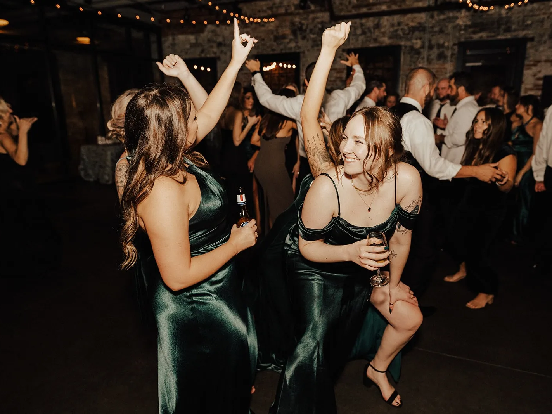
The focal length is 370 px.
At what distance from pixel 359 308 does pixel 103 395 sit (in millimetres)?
1443

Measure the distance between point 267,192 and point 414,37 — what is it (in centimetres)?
542

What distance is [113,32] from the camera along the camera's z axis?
8793 mm

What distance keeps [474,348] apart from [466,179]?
3.96 feet

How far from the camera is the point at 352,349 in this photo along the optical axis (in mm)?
2004

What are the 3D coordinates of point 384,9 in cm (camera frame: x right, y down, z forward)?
(212, -386, 725)

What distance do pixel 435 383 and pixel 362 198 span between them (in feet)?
4.09

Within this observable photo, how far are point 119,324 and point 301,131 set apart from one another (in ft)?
6.69

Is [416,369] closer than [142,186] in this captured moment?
No

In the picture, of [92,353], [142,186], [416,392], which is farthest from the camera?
[92,353]

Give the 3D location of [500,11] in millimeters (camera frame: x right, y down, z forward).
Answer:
(4011, -3484, 6551)

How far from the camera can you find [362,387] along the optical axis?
2.02m

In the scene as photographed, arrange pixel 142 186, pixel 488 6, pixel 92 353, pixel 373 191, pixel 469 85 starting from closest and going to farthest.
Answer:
pixel 142 186 < pixel 373 191 < pixel 92 353 < pixel 469 85 < pixel 488 6

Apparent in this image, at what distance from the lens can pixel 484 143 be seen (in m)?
2.58

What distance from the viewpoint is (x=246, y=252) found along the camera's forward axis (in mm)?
3815

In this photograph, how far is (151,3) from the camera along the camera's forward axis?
857cm

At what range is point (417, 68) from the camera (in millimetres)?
2630

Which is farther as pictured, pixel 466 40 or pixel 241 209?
pixel 466 40

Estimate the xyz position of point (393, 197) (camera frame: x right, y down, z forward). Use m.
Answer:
(0.48, -0.04, 1.49)

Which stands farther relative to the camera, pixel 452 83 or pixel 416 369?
pixel 452 83

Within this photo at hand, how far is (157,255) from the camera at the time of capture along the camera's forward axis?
1145 millimetres

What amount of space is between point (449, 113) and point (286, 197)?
114 inches

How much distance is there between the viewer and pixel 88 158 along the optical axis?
7.37m
